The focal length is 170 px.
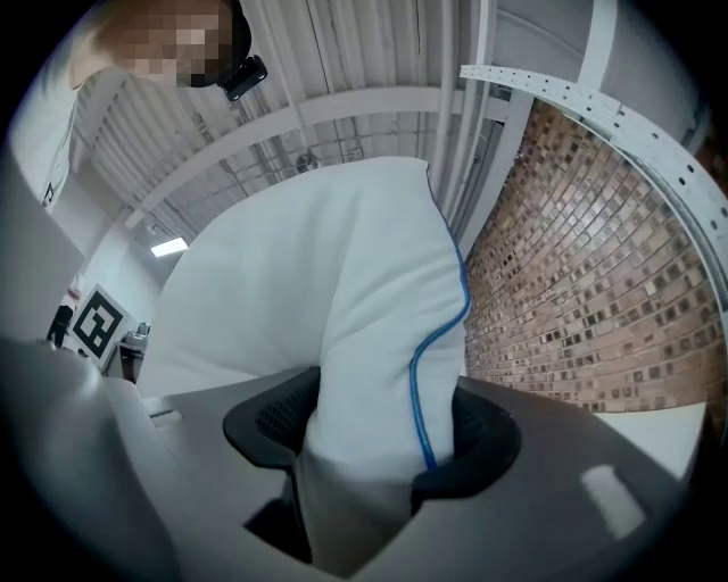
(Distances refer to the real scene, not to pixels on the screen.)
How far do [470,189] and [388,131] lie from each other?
47.92 inches

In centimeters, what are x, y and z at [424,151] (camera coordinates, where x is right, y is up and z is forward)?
(59.5, 137.0, 143.9)

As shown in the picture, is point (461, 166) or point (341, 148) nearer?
point (461, 166)

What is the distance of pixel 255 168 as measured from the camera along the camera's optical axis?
1.525 m

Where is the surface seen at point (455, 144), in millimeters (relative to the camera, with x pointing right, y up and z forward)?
(721, 1143, 1063)

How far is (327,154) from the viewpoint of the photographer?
1452 mm

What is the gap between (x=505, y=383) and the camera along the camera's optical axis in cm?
110.6

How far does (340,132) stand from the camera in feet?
4.134

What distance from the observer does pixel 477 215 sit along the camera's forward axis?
5.200 feet

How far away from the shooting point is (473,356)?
1757 mm

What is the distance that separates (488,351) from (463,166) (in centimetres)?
176.7

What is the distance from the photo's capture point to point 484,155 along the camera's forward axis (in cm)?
134.6

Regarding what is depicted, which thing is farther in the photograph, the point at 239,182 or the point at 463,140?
the point at 239,182

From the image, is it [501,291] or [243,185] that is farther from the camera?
[243,185]

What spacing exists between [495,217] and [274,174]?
2346 millimetres

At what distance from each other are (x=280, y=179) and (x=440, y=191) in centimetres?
179.2

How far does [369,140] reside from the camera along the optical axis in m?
1.346
